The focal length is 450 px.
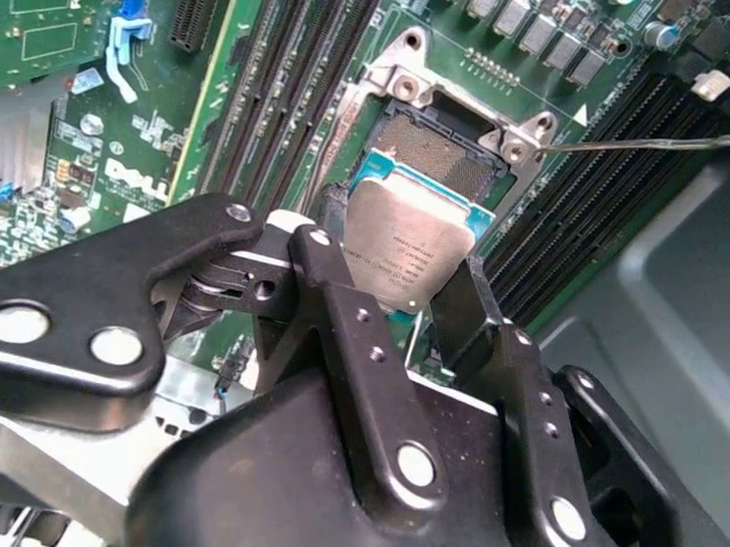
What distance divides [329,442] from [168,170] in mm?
151

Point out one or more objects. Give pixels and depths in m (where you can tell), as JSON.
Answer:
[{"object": "square dark socket", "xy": [445, 147], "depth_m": 0.167}, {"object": "chip", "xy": [412, 245], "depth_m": 0.145}, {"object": "thin wire lever", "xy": [639, 143]}]

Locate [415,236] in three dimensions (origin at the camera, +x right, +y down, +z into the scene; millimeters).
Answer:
(16, -11, 143)

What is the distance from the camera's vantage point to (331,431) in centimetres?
6.7

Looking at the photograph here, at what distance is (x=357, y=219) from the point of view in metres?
0.140

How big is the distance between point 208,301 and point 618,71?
0.152 meters

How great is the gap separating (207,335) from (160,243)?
0.158m

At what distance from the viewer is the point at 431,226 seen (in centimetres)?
14.2

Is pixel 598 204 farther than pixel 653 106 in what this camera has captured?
Yes

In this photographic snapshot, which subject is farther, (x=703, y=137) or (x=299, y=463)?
(x=703, y=137)

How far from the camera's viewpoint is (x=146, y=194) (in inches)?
7.32

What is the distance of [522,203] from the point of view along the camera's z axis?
0.591 ft

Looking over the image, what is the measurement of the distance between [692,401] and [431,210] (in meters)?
0.101

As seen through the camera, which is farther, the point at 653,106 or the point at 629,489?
the point at 653,106

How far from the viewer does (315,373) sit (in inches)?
3.01

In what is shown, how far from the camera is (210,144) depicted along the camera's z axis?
6.51 inches

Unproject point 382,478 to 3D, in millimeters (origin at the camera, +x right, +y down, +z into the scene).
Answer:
(2, 26, 57)

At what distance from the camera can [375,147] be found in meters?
0.168
